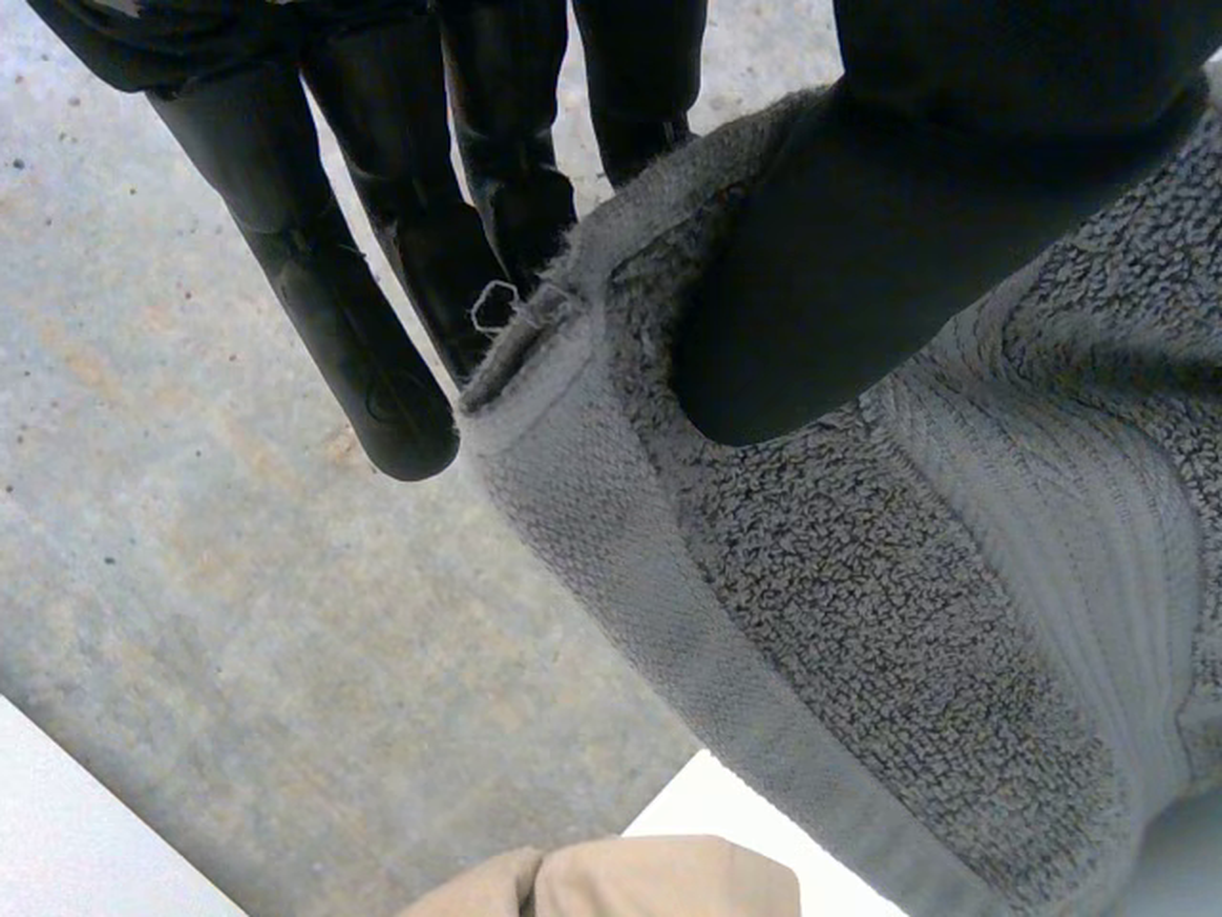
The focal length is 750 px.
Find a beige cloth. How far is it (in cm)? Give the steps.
Location: (621, 877)
Endpoints: (461, 876), (793, 876)
Apparent span = 793 - 461 = 332 px
Real span ~ 16.7 cm
Depth = focal length * real span / apparent span = 750 * 16.7 / 332 = 37.7 cm
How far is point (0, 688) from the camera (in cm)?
58.5
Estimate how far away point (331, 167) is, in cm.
62.5
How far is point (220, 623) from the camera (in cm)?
61.1
